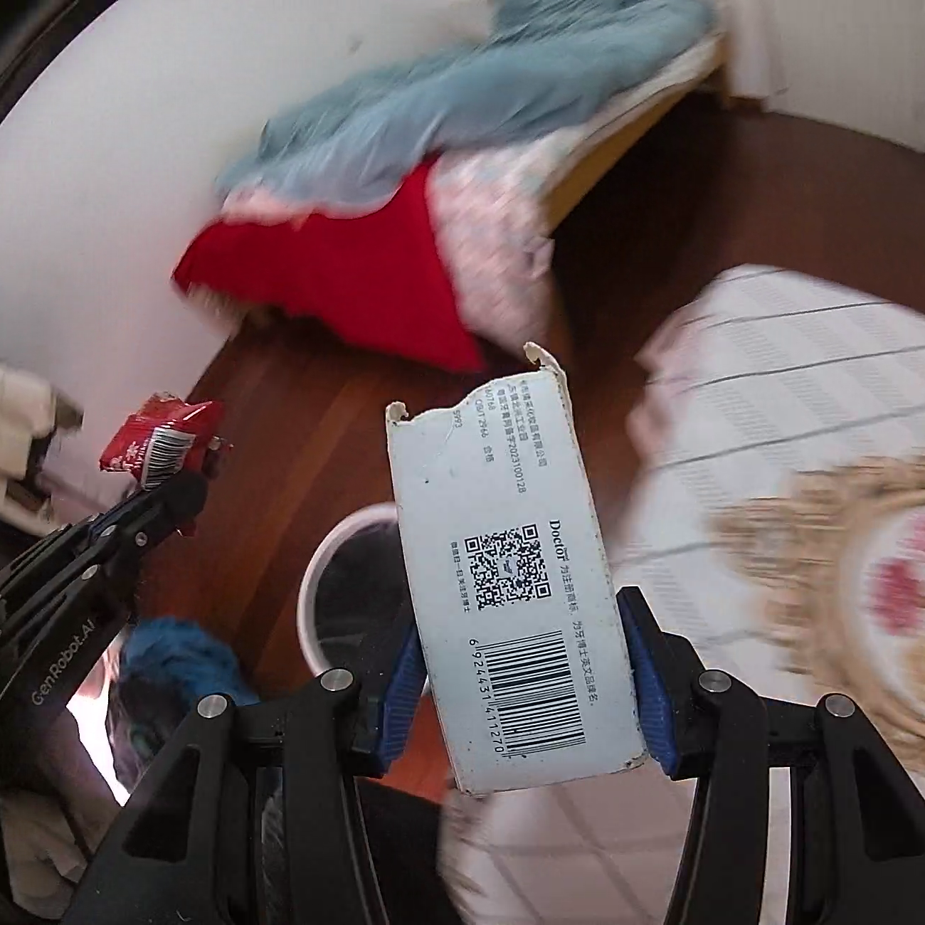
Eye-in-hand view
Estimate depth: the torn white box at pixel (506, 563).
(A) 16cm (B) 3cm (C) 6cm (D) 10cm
D
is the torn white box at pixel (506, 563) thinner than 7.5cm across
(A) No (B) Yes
B
